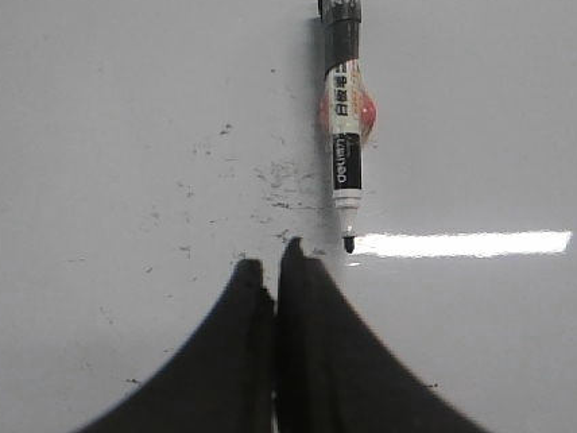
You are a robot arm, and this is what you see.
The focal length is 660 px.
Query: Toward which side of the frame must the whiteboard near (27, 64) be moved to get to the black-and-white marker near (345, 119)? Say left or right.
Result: right
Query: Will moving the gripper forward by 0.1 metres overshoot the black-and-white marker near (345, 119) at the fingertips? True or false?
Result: false
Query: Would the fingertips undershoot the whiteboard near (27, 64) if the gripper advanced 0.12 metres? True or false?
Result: true
